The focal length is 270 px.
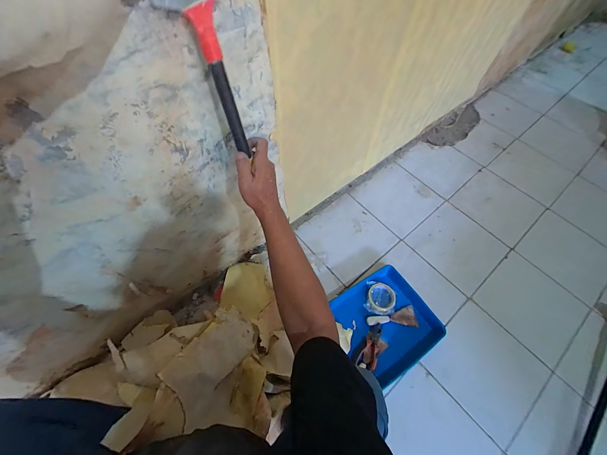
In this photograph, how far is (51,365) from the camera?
67.8 cm

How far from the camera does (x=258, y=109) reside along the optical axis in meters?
0.547

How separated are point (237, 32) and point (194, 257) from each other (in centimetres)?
57.5

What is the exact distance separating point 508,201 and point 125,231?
56.77 inches

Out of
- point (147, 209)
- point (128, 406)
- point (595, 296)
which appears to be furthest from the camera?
point (595, 296)

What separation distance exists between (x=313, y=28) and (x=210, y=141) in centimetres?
27.5

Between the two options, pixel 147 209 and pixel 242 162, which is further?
pixel 147 209

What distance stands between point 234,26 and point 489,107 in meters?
1.732

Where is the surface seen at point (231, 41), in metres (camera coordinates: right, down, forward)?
(-0.111, -0.286, 0.421)

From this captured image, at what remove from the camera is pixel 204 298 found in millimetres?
936

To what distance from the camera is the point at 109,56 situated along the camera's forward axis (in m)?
0.335

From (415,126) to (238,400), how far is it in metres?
1.265

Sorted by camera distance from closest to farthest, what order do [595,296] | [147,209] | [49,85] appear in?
[49,85]
[147,209]
[595,296]

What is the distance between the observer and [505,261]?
1.075m

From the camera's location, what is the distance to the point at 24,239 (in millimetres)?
422

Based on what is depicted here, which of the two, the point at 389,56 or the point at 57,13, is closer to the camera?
the point at 57,13

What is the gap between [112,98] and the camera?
369 mm

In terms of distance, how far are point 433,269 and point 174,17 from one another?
3.358 feet

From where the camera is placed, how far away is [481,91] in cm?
158.2

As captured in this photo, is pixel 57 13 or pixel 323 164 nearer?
pixel 57 13

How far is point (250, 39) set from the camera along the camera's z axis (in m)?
0.438

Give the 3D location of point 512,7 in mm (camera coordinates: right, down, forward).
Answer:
(833, -875, 1088)

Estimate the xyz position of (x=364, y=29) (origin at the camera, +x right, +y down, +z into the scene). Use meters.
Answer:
(0.133, -0.429, 0.593)
